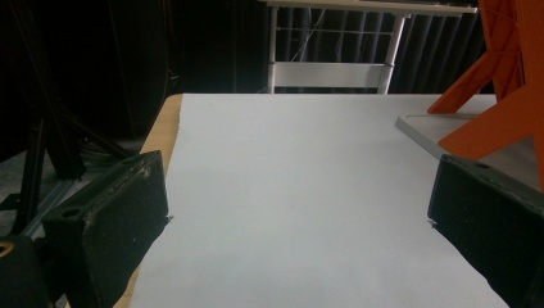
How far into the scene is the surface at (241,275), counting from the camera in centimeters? 15.2 centimetres
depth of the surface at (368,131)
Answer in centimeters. 32.3 centimetres
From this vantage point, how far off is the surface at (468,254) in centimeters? 7.8 centimetres
